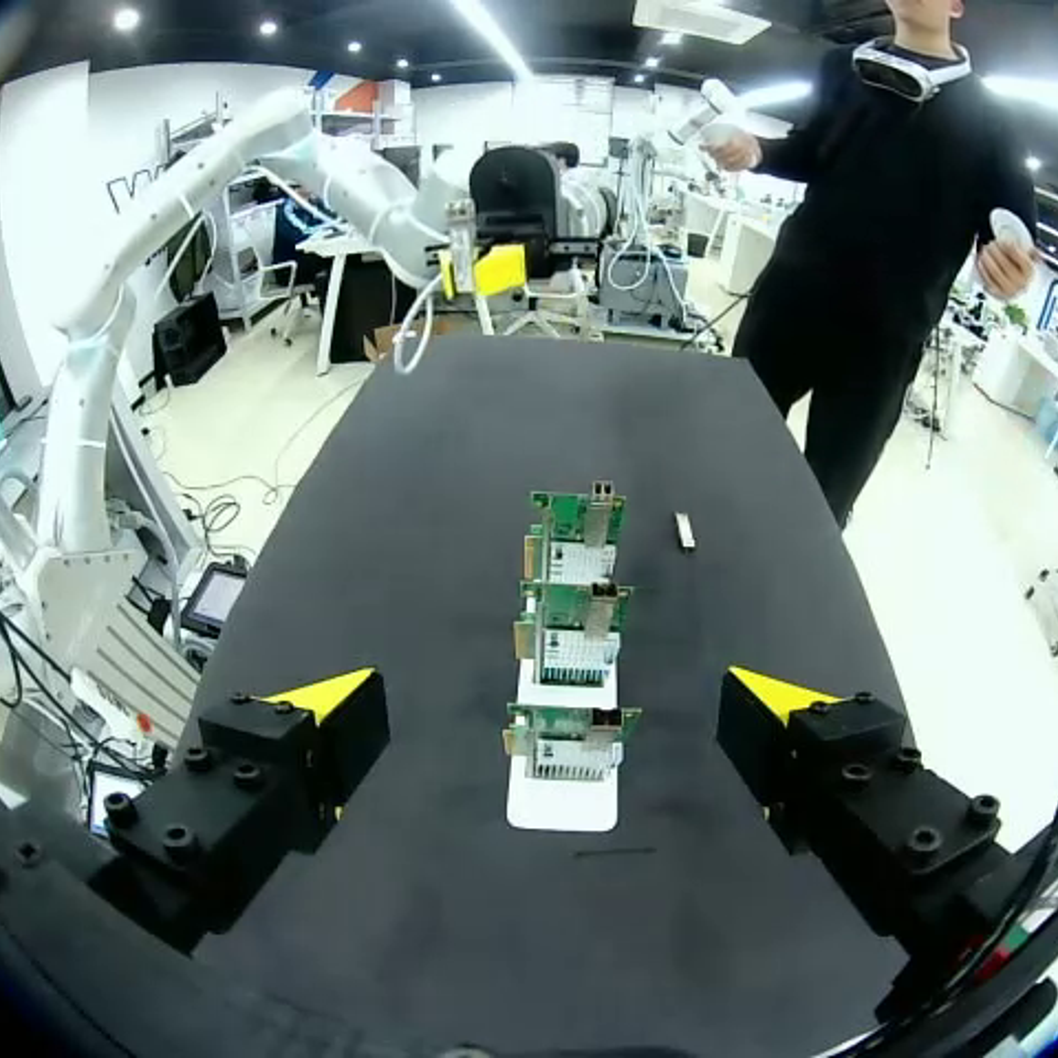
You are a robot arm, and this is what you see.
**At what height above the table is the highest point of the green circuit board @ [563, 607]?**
5.8 inches.

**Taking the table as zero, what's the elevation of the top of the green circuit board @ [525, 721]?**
5.8 inches.

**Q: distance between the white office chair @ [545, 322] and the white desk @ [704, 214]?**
130.7 inches.

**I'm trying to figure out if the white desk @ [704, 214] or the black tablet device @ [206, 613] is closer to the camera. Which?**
The black tablet device.

